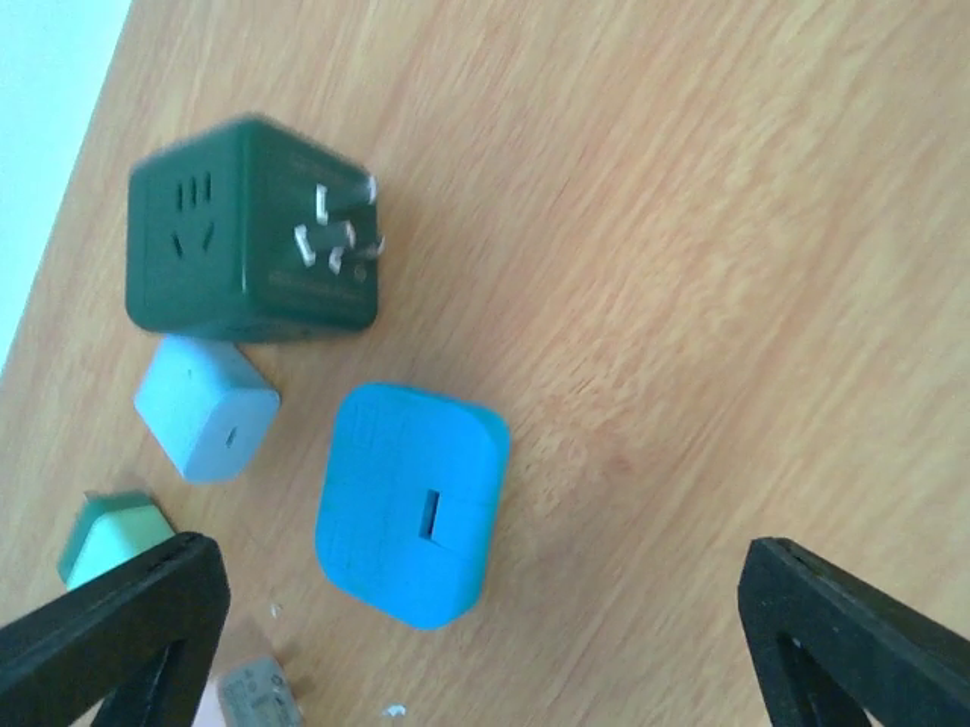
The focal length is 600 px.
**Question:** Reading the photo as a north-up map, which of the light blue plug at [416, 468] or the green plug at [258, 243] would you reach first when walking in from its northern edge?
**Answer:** the green plug

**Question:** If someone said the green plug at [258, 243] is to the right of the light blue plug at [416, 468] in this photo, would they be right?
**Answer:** no

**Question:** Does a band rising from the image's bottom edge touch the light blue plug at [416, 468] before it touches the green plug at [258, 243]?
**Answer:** yes

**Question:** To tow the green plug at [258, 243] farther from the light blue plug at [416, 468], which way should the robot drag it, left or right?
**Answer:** left

